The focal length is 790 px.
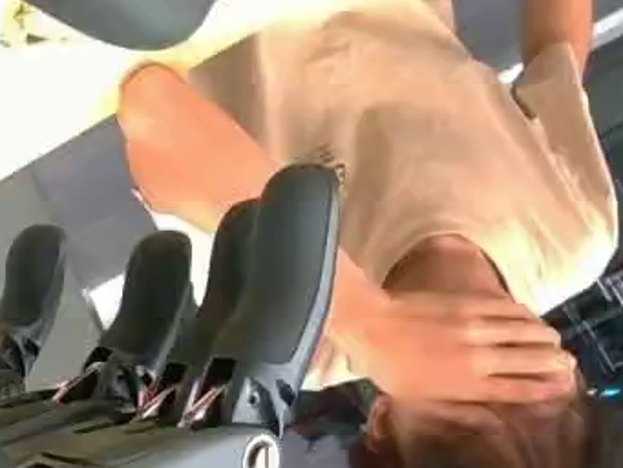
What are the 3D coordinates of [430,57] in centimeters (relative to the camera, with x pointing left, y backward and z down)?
(-11.6, -83.2, -17.8)

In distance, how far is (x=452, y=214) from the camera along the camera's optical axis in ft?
2.53

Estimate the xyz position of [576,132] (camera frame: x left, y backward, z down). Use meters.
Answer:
(-0.269, -0.862, -0.104)

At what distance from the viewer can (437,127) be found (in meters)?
0.80

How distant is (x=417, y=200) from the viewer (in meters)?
0.77

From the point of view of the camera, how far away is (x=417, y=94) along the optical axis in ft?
2.66

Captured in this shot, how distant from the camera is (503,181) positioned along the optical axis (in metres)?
0.80

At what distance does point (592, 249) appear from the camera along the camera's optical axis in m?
0.82

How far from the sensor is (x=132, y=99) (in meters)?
0.58

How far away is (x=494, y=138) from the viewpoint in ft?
2.66

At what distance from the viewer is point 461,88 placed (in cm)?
82.8

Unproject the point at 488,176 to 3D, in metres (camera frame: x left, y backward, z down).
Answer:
(-0.167, -0.793, -0.055)
